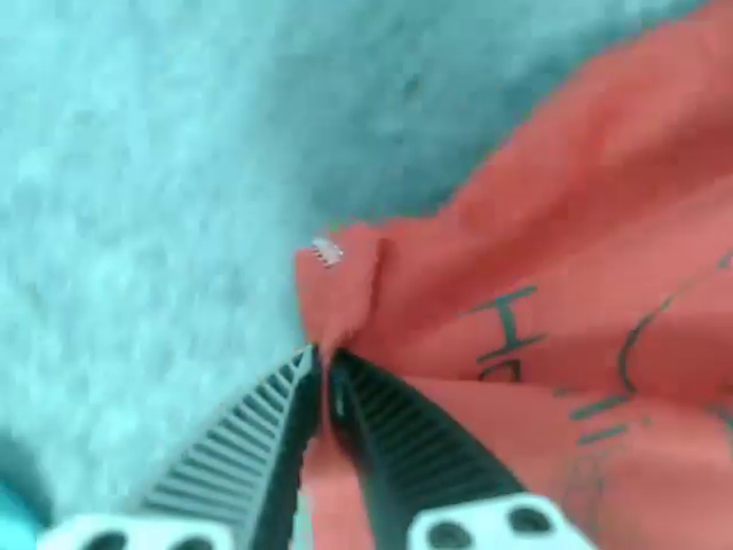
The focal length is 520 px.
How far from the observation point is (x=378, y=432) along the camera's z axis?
0.100 metres

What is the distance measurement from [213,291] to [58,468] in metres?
0.092

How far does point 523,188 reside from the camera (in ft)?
0.443

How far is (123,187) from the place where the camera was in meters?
0.153

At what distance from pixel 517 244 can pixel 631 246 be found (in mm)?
30

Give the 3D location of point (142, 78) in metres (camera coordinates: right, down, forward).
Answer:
(-0.058, -0.053, 0.143)

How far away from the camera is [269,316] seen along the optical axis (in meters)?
0.168

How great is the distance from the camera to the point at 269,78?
143mm

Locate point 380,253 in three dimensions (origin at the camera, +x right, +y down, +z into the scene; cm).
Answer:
(0.7, -0.5, 14.1)

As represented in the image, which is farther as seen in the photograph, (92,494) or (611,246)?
(92,494)

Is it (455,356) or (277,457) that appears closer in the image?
(277,457)

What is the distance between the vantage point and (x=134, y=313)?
0.550 feet

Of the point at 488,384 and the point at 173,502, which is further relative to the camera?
the point at 488,384

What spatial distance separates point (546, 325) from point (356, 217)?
0.204ft

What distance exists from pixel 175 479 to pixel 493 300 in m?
0.094

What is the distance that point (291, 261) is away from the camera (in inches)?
6.34

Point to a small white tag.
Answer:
(325, 251)

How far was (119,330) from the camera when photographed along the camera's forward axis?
17.0 cm
